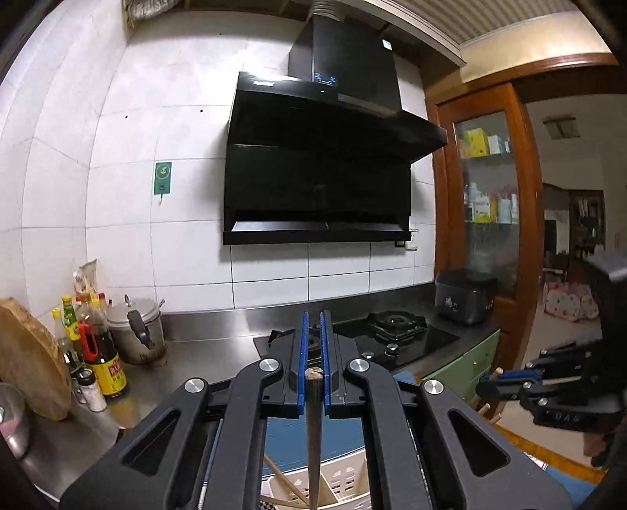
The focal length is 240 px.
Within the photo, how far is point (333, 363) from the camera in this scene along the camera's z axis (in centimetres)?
8.1

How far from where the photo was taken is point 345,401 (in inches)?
2.63

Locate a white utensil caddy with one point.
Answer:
[345, 485]

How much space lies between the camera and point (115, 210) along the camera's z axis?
69.6cm

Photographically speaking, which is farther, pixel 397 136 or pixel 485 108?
pixel 485 108

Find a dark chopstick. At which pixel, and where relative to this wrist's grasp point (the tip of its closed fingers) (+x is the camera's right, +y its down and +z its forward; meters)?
(314,412), offset (-0.001, 0.036, -0.039)

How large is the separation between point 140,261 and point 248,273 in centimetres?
45.4

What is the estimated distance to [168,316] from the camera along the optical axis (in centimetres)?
80.7

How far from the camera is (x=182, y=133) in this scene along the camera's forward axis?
0.776m

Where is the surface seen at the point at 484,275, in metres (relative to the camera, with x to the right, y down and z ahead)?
(0.833, 0.109, 0.988)

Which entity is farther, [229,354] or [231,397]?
[229,354]

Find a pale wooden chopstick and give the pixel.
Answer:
(498, 372)

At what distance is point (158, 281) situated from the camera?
80.0 cm

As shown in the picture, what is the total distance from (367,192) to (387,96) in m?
0.440

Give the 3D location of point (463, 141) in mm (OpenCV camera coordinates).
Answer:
(891, -678, 1151)

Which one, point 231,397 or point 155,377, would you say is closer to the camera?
point 231,397

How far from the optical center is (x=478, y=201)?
114.2cm

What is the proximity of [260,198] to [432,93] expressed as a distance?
4.413 feet

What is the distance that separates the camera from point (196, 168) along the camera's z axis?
82.1 centimetres

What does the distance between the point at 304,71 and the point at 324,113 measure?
0.226 metres
